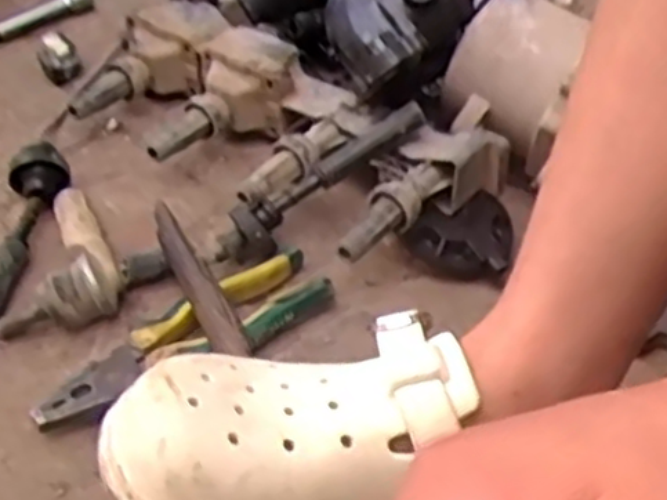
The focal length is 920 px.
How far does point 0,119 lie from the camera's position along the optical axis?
0.687 m

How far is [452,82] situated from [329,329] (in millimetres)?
209

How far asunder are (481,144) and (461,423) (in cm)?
25.0

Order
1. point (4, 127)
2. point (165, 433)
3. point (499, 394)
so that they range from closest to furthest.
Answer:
1. point (165, 433)
2. point (499, 394)
3. point (4, 127)

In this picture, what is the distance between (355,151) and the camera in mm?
610

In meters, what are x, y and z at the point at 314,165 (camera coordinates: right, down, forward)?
(-0.013, -0.056, 0.603)

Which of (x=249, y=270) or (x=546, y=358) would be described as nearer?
(x=546, y=358)

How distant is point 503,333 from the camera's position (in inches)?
16.29

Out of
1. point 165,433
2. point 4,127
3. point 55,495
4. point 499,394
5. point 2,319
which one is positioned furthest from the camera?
point 4,127

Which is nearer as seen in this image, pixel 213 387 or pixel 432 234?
pixel 213 387

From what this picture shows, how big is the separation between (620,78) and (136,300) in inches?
12.98

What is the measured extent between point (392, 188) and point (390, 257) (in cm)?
5.9

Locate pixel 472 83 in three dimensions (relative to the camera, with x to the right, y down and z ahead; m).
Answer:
(0.097, -0.116, 0.639)

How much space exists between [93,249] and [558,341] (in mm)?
298

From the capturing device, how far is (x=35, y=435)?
1.656ft

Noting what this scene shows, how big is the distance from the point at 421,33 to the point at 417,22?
0.013 metres

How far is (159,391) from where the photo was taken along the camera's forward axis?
15.25 inches

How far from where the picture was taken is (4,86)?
2.346 ft

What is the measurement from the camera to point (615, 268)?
15.00 inches

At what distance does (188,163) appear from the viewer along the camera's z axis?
0.653 metres

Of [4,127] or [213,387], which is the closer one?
[213,387]

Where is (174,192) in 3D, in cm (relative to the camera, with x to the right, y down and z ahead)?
(-11.1, -4.0, 64.2)

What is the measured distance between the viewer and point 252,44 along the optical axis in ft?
2.188
